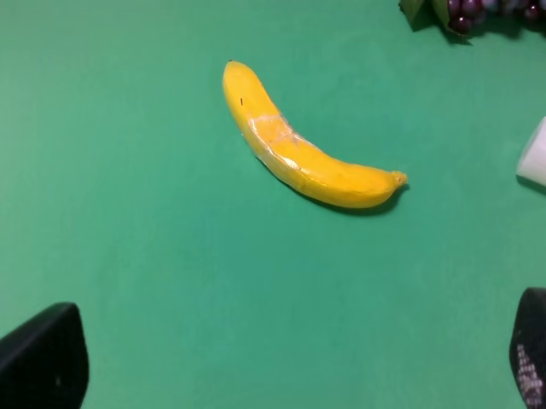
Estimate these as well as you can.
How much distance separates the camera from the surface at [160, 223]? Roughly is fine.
0.40m.
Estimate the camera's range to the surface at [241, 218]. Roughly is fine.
0.40m.
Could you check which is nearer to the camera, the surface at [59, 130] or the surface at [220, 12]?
The surface at [59, 130].
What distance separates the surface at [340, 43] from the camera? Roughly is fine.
0.50m.
